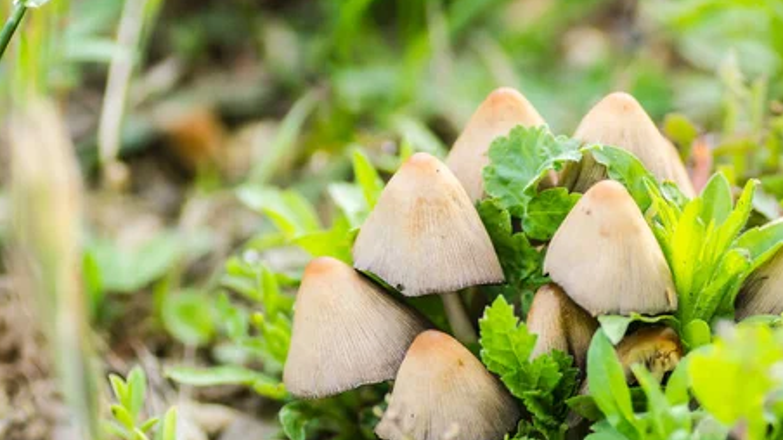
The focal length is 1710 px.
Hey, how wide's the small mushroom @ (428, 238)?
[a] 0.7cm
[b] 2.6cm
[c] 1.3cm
[b] 2.6cm
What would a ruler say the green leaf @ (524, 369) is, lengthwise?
2.5cm.
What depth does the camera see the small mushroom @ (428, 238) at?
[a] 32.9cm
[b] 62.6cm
[a] 32.9cm
